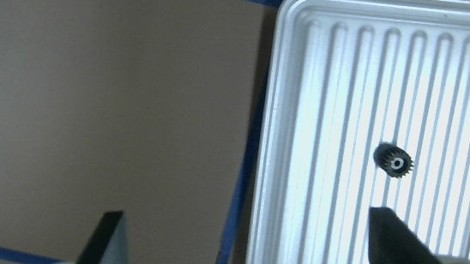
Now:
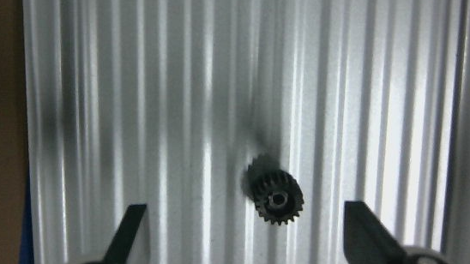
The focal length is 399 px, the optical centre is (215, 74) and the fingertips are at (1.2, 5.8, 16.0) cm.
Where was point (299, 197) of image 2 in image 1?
[410, 163]
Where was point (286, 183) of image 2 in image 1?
[402, 154]
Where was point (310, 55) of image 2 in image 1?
[424, 80]
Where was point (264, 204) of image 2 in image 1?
[389, 165]
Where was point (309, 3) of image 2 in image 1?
[427, 50]
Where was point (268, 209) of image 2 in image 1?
[391, 168]
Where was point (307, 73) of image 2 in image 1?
[421, 90]
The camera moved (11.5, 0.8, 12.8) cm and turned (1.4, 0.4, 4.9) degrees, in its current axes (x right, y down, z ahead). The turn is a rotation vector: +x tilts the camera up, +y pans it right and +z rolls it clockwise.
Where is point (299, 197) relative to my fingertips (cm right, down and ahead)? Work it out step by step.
Match in image 1: (410, 163)
Lens distortion: small
With the camera's turn undone = (410, 163) rotated by (-1.4, -0.4, -4.9) degrees = (415, 156)
Disparity in x = 415 - 299 = 116 px
Pixels from centre = 415 - 215 = 200 px
Depth = (focal length * move right - pixels from centre * move ahead) / disparity = (399 * 11.5 - 200 * 12.8) / 116 = (4588.5 - 2560) / 116 = 2028.5 / 116 = 17.5 cm
Right of the camera = (x - centre x) * depth / focal length = (299 - 215) * 17.5 / 399 = 3.7 cm
Down from the camera = (y - centre y) * depth / focal length = (197 - 74) * 17.5 / 399 = 5.4 cm
From the fingertips = (right, down, depth) - fingertips = (3.7, 5.4, 17.5) - (1.2, 5.8, 16.0) = (2.5, -0.4, 1.5) cm
If I closed now, would that point be between the fingertips? no
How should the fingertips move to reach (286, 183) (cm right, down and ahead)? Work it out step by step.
Match in image 1: (402, 154)
Lens distortion: small
With the camera's turn undone = (402, 154) rotated by (-1.4, -0.4, -4.9) degrees = (406, 148)
Disparity in x = 406 - 286 = 120 px
Pixels from centre = 406 - 215 = 191 px
Depth = (focal length * move right - pixels from centre * move ahead) / disparity = (399 * 11.5 - 191 * 12.8) / 120 = (4588.5 - 2444.8) / 120 = 2143.7 / 120 = 17.9 cm
Right of the camera = (x - centre x) * depth / focal length = (286 - 215) * 17.9 / 399 = 3.2 cm
Down from the camera = (y - centre y) * depth / focal length = (183 - 74) * 17.9 / 399 = 4.9 cm
From the fingertips = (right, down, depth) - fingertips = (3.2, 4.9, 17.9) - (1.2, 5.8, 16.0) = (2.0, -0.9, 1.9) cm
If I closed now, would that point be between the fingertips? no
